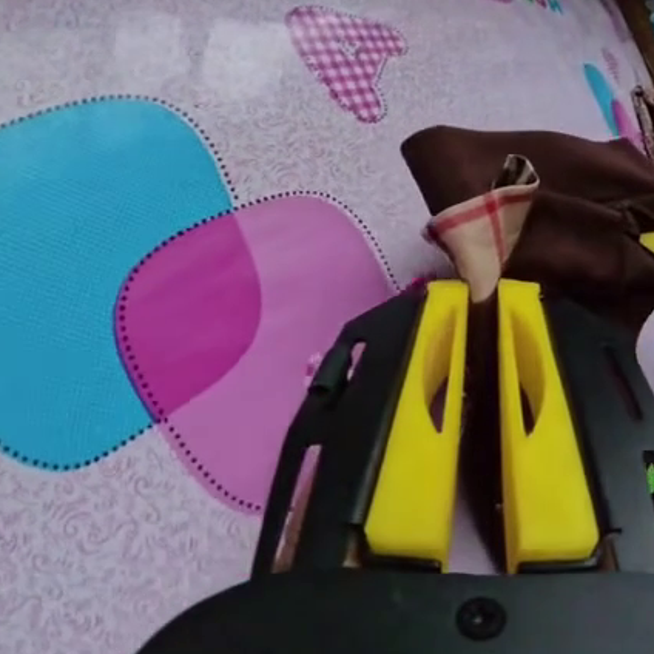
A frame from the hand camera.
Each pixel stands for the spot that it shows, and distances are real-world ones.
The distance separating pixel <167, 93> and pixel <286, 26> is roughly 10 centimetres.
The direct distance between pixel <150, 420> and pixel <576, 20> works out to 93 centimetres.
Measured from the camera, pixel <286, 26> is 26 centimetres away.
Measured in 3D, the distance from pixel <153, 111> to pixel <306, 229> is 11 centimetres.
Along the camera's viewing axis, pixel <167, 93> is 22 centimetres out.
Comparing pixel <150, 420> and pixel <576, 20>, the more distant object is pixel <576, 20>.
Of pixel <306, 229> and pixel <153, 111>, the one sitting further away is pixel <306, 229>.
